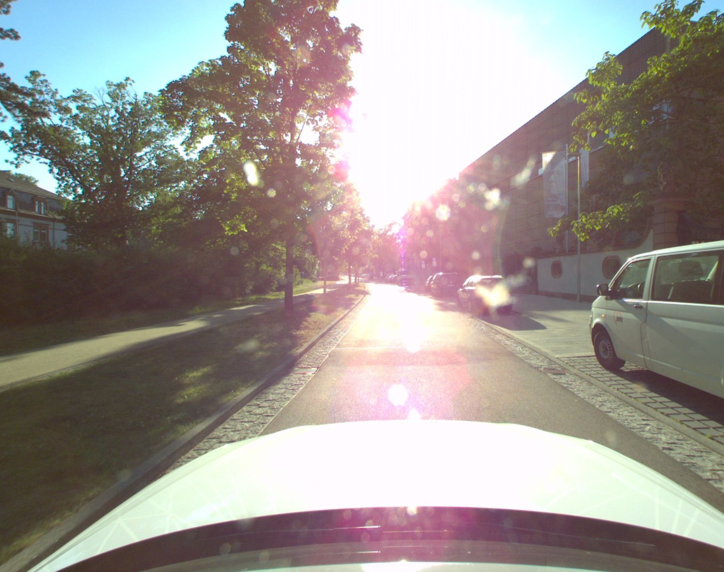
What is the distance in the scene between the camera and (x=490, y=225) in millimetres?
41386

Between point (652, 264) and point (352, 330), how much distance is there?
7761 mm

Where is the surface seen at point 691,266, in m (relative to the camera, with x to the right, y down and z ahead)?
(4.32, -0.25, 4.55)

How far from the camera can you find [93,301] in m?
12.0

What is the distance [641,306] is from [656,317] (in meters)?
0.34

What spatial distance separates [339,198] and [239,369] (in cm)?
852

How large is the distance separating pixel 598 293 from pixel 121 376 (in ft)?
23.8

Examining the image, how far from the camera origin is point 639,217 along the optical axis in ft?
44.1

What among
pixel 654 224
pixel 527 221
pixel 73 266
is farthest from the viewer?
pixel 527 221

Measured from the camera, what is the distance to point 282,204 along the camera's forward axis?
11211mm

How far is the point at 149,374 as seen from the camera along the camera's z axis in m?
5.94

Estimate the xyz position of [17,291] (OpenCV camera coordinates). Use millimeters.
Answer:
(-7628, 114, 9456)

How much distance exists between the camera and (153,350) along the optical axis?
24.8ft

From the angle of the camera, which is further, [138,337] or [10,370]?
[138,337]

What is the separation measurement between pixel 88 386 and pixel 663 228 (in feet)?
51.3

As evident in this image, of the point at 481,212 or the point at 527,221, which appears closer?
the point at 527,221

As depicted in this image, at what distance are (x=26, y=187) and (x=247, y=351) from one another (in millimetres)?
71099

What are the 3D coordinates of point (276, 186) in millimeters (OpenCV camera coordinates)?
(-2136, -2537, 10011)

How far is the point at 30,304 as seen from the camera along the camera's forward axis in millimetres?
10439

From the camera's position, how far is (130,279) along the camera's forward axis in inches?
571

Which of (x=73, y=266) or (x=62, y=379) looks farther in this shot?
(x=73, y=266)

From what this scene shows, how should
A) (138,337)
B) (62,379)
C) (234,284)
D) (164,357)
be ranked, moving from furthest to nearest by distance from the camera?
1. (234,284)
2. (138,337)
3. (164,357)
4. (62,379)

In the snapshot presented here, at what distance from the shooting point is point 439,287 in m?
25.3
